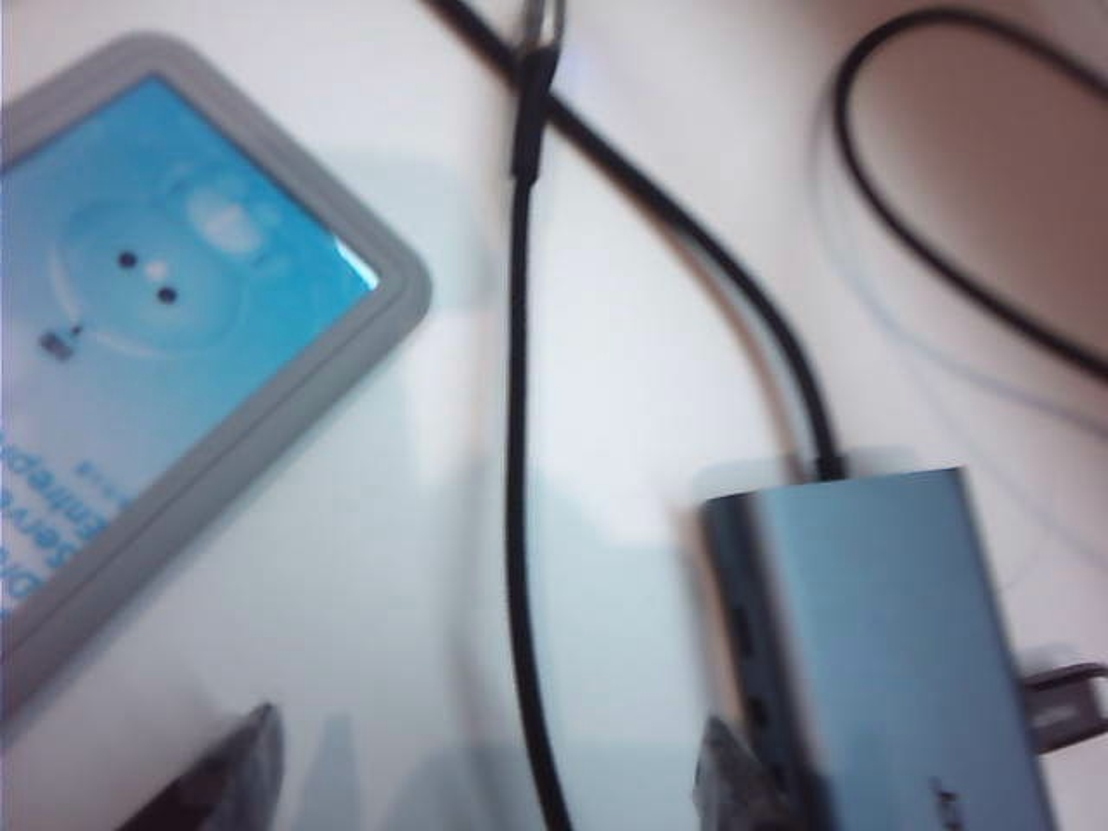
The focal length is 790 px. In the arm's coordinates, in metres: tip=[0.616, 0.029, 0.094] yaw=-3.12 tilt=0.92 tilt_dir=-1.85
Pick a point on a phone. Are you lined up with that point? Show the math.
Phone: pixel (201, 289)
Spot straight below the gripper: (432, 706)
Error right in the image ≈ -0.043 m
Error up in the image ≈ 0.063 m
Image right, in the arm's axes = (cos(yaw), sin(yaw)) = (cos(-3.12), sin(-3.12)) = (-1.000, -0.022)
Image up, in the arm's axes = (-sin(yaw), cos(yaw)) = (0.022, -1.000)
Move = error right × image right + error up × image up = -0.043 × (-1.000, -0.022) + 0.063 × (0.022, -1.000) = (0.044, -0.062) m
New position = tip + move = (0.616, 0.029) + (0.044, -0.062) = (0.660, -0.033) m
Distance to move = √(0.044² + (-0.062)²) = 0.076 m
Lined up (within 0.02 m)? 0.076 ≥ 0.02, so no
